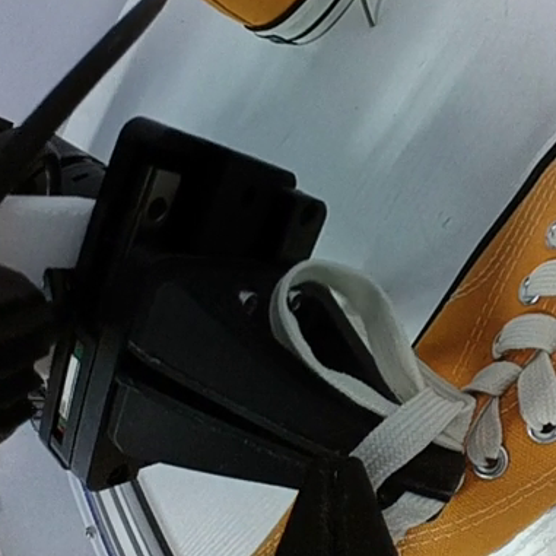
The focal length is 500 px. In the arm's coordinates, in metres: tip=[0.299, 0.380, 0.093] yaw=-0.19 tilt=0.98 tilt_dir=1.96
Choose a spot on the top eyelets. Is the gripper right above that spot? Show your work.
Top eyelets: at (492, 466)
Where the gripper would land: (509, 424)
Error right in the picture: about 0.016 m, ignoring height (the point only appears left of the landing spot because of the viewpoint)
Error up in the picture: about -0.004 m
Picture right, in the arm's axes = (cos(yaw), sin(yaw)) = (cos(-0.19), sin(-0.19)) = (0.982, -0.189)
Picture up, in the arm's axes = (-sin(yaw), cos(yaw)) = (0.189, 0.982)
Move = error right * picture right + error up * picture up = 0.016 * (0.982, -0.189) + (-0.004) * (0.189, 0.982) = (0.015, -0.007) m
New position = tip + move = (0.299, 0.380) + (0.015, -0.007) = (0.314, 0.373) m
Length of the move = sqrt(0.015^2 + (-0.007)^2) = 0.017 m
Lined up (within 0.02 m)? 0.017 < 0.02, so yes
